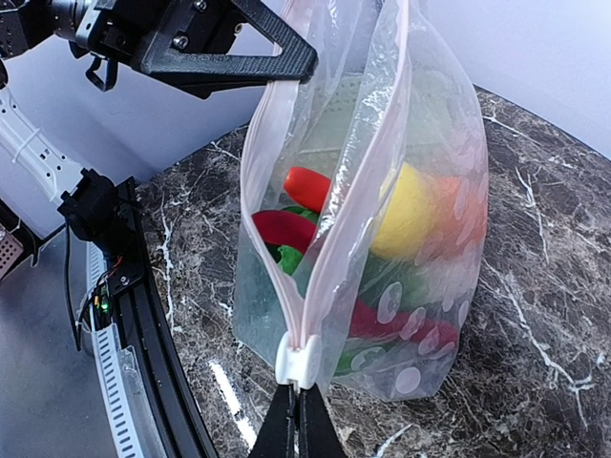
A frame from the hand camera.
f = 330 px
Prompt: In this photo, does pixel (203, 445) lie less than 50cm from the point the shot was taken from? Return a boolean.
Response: True

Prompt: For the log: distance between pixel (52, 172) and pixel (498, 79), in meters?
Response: 0.799m

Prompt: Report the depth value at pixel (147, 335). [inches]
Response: 15.2in

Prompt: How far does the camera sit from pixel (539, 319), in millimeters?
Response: 275mm

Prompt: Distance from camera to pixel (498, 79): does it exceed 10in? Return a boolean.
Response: True

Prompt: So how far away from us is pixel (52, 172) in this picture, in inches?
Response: 14.1in

